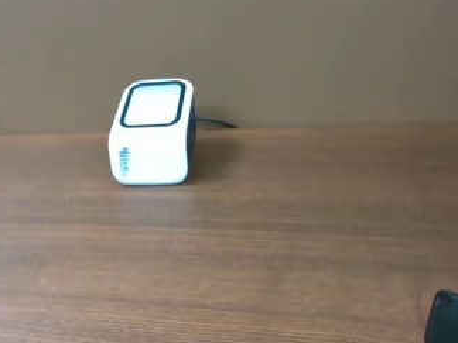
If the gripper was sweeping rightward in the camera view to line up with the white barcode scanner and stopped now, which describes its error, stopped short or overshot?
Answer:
overshot
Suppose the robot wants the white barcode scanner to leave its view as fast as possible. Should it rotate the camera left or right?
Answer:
right
